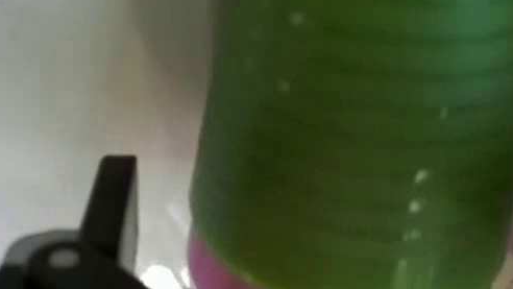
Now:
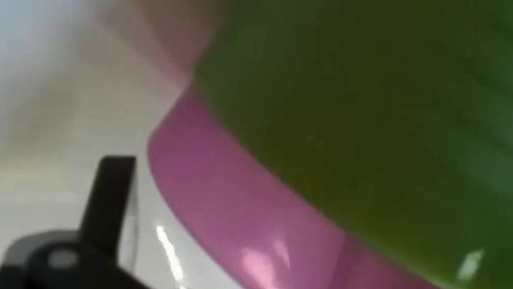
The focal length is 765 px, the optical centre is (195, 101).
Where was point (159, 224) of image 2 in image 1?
hidden
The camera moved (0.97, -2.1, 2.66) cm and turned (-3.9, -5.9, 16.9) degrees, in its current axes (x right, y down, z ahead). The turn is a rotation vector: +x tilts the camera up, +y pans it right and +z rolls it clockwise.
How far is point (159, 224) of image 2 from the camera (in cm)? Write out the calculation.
Match in image 1: hidden, so can't triangulate
Depth by eye ≈ 20.4 cm
